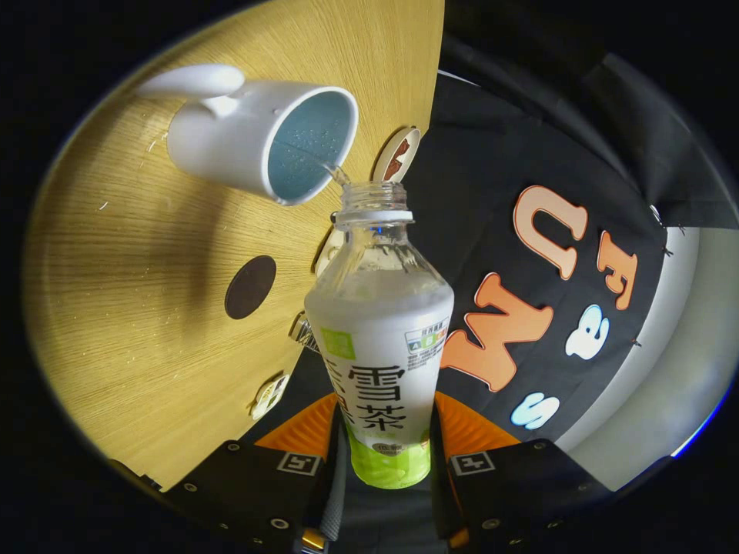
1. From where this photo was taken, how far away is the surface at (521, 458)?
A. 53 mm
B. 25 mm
A.
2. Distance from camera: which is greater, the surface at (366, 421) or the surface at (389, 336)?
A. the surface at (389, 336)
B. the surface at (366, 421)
B.
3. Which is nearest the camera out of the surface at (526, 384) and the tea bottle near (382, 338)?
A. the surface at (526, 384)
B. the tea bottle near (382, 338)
B.
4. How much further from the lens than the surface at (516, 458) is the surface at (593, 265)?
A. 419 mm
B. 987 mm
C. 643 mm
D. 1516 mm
C.
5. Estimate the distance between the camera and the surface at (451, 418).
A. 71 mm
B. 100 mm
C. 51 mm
B.
